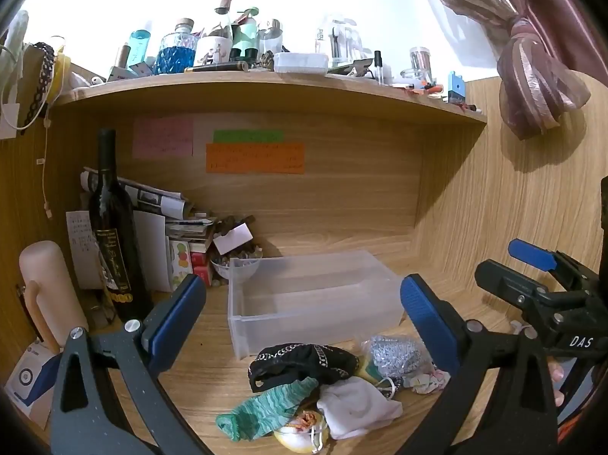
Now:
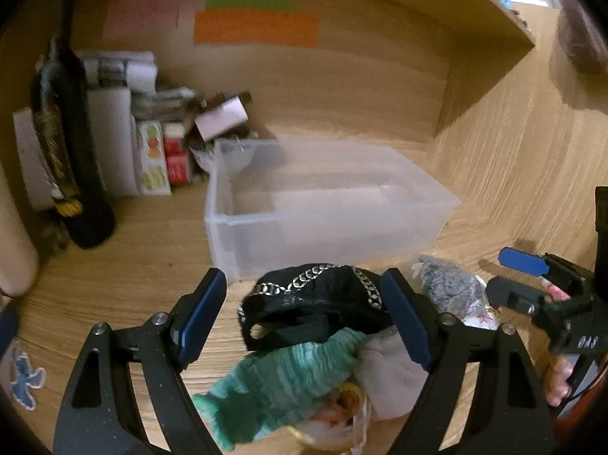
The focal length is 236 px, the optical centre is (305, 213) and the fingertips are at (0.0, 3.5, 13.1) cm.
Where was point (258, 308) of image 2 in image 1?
[258, 367]
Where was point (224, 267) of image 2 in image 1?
[240, 346]
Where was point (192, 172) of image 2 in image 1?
[212, 277]
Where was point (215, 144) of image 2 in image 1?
[230, 259]
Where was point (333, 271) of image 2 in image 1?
[301, 347]
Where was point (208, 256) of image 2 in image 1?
[228, 339]
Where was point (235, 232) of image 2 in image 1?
[246, 324]
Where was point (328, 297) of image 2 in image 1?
[297, 360]
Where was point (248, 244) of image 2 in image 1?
[255, 332]
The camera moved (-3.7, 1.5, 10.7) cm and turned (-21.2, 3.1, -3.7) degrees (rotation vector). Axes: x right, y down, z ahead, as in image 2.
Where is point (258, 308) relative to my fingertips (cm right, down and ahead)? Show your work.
In image 1: (258, 367)
Lens distortion: too large to triangulate
Depth by eye ≈ 11.3 cm
Right of the camera ≈ -2.4 cm
Down from the camera ≈ 4.9 cm
From the fingertips = (right, down, depth) − fingertips = (-2.4, 4.9, 11.3) − (0.0, 3.5, 13.1) = (-2.4, 1.4, -1.8) cm
Is that point where the fingertips would close? maybe
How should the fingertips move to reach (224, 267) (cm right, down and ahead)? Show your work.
In image 1: (240, 346)
Lens distortion: too large to triangulate
Depth by eye ≈ 18.0 cm
Right of the camera ≈ -6.5 cm
Down from the camera ≈ 4.4 cm
From the fingertips = (right, down, depth) − fingertips = (-6.5, 4.4, 18.0) − (0.0, 3.5, 13.1) = (-6.5, 0.9, 4.9) cm
Is that point where the fingertips would close? no
